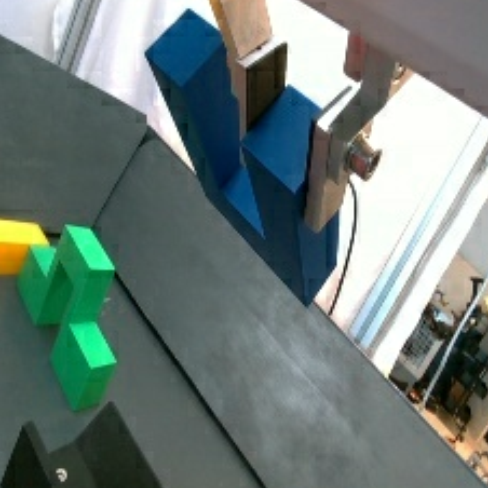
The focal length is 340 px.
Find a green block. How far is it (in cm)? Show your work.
Position in the image: (83, 361)
Opposite edges: (56, 375), (111, 350)
Apparent span = sqrt((111 - 56)^2 + (375 - 350)^2) = 60 px
True span ≈ 6.0 cm
Depth = focal length * true span / apparent span = 340 * 6.0 / 60 = 34.0 cm
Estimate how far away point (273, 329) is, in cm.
51.1
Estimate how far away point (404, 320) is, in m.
0.574
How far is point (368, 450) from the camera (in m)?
0.440
